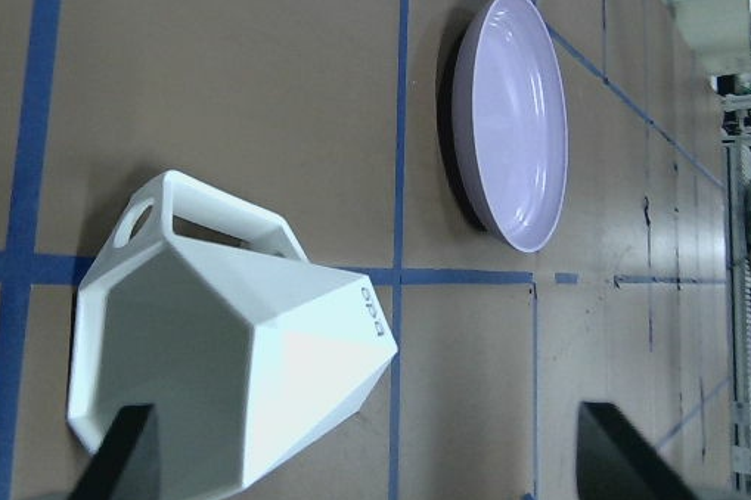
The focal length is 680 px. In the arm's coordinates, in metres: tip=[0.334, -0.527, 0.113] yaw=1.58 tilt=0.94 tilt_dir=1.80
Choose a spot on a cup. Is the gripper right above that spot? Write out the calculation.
Cup: at (232, 387)
Where the gripper would land: (203, 378)
Gap right in the picture ≈ 0.003 m
Gap up in the picture ≈ -0.001 m
Picture right, in the arm's axes = (cos(yaw), sin(yaw)) = (cos(1.58), sin(1.58)) = (-0.009, 1.000)
Picture up, in the arm's axes = (-sin(yaw), cos(yaw)) = (-1.000, -0.009)
Move = gap right × picture right + gap up × picture up = 0.003 × (-0.009, 1.000) + (-0.001) × (-1.000, -0.009) = (0.001, 0.003) m
Goal = tip + move = (0.334, -0.527) + (0.001, 0.003) = (0.335, -0.524) m
Distance to move = √(0.001² + 0.003²) = 0.003 m
Lined up (within 0.02 m)? 0.003 < 0.02, so yes
